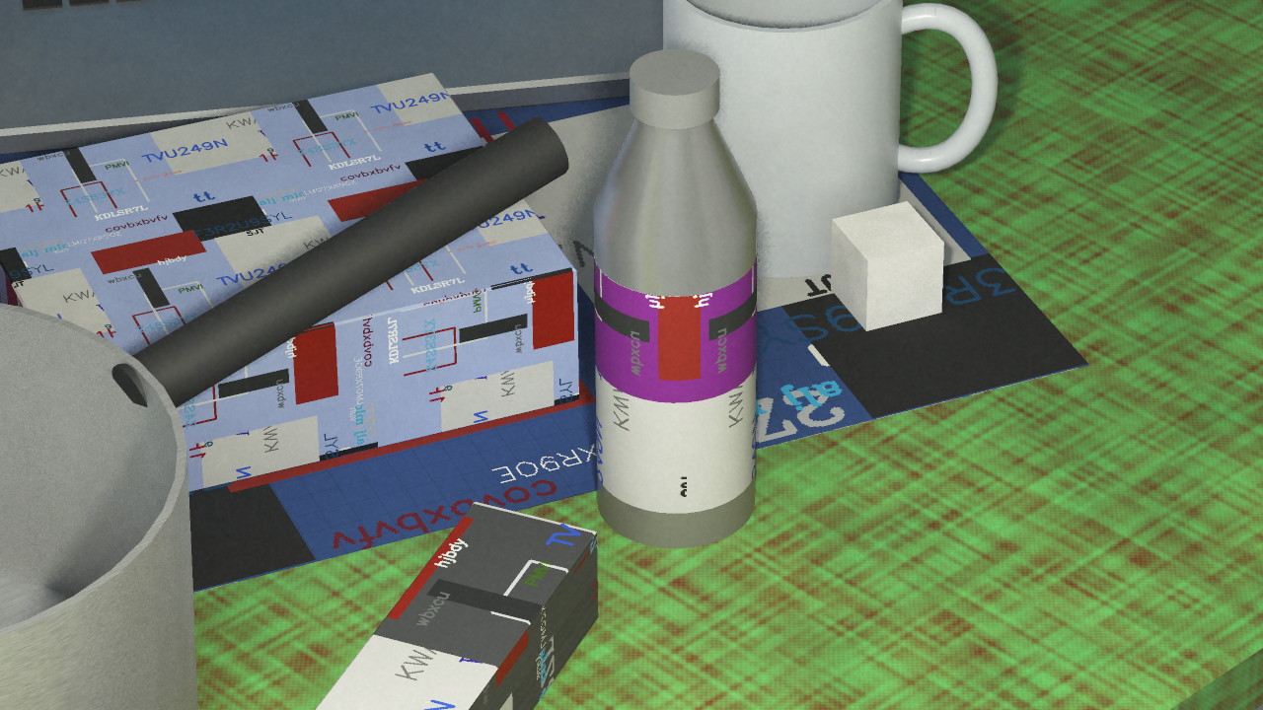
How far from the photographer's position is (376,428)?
1.683 metres

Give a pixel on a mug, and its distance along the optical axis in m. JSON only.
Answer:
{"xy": [823, 108], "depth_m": 1.739}

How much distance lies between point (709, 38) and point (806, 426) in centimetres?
15.0

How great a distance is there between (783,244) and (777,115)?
0.185ft

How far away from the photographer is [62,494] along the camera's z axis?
1.588m

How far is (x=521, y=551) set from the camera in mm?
1574

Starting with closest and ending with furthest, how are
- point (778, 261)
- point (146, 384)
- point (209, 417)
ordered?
point (146, 384)
point (209, 417)
point (778, 261)

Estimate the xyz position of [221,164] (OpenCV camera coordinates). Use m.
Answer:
(-0.151, -0.070, 1.740)

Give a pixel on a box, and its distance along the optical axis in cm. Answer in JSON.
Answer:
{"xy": [258, 210], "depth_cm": 171.3}

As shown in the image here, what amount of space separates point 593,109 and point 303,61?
0.118 m

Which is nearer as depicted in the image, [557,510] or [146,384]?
[146,384]

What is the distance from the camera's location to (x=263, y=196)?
1721 millimetres

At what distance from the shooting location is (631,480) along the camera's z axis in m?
1.627

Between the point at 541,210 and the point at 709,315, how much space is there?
245 millimetres

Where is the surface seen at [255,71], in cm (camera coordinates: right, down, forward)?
(-15.0, -11.3, 188.4)

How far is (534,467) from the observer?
167.8 cm

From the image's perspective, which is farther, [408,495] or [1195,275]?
[1195,275]

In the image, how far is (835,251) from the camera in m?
1.759

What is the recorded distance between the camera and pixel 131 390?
1533 millimetres
